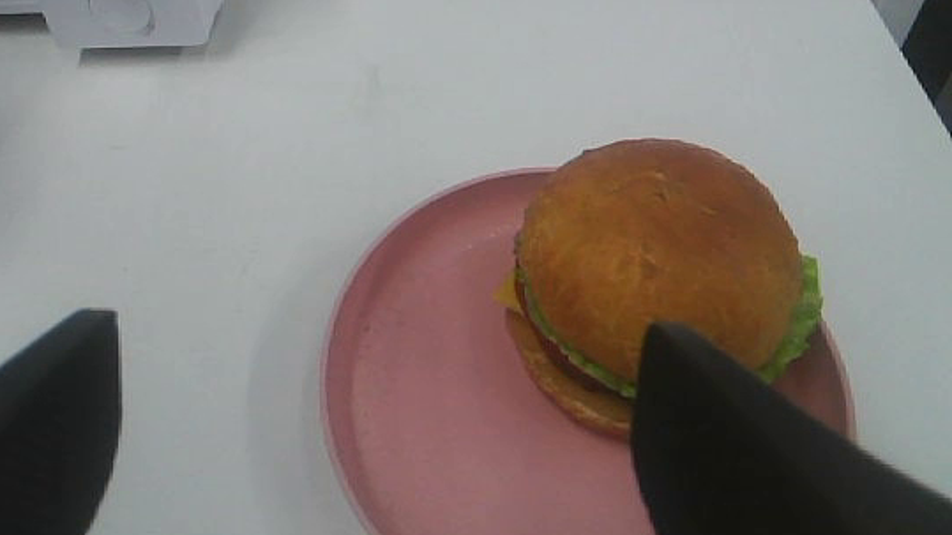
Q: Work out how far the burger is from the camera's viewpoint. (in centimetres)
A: 29.5 centimeters
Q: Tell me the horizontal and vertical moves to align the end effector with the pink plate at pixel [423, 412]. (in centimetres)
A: right 1.9 centimeters; down 15.7 centimeters
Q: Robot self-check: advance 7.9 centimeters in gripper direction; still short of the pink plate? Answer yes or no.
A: yes
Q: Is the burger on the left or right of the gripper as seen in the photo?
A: right
